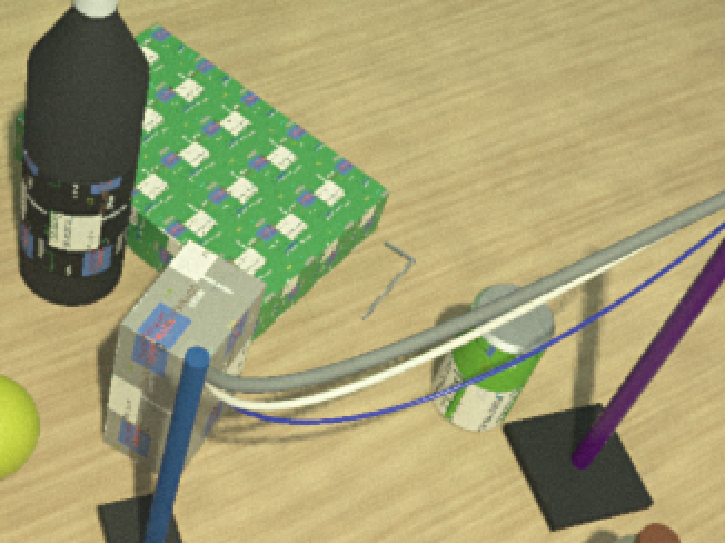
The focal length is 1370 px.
Q1. How far are the surface at x=152, y=263 and the can located at x=485, y=354 from each other?
A1. 11.7 inches

Q2. what's the real distance the surface at x=172, y=165 to the box located at x=239, y=181
A2. 2.3 inches

Q3. How far into the scene is the box located at x=239, y=181, counting from the camera?
A3. 45.8 inches

Q4. How far from the camera would you say the can located at x=485, y=354 is?
A4. 41.4 inches

Q5. In this picture, how far from the camera is the surface at x=85, y=274?
A5. 42.7 inches

Q6. Given 20 inches, is the surface at x=152, y=263 nearer the camera than that? True or false?
A6. False

